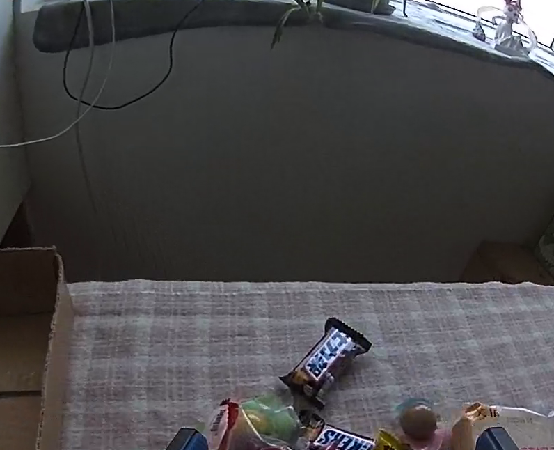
1. From the camera, how far is the spot at pixel [516, 183]? A rough figure will do.
Depth: 32 inches.
2. quick q: the spot at pixel [78, 278] under 15 inches from the cam? Answer yes or no.
No
3. Distance, the spot at pixel [404, 56] to the spot at pixel [178, 58]? A rough figure will do.
14 inches or so.
4. What's the distance from my viewpoint to the spot at pixel [178, 58]? A rough figure will do.
It's roughly 24 inches from the lens.
5. Quick one: the spot at pixel [261, 28] or the spot at pixel [196, 255], which is farther out from the camera?
The spot at pixel [196, 255] is further.
6. Looking at this photo, what's the depth of the spot at pixel [404, 56]? A rough figure will do.
That's 26 inches.
7. Estimate the true distance between the spot at pixel [345, 37] and the spot at pixel [261, 28]. A rough figure will do.
About 5 inches apart.
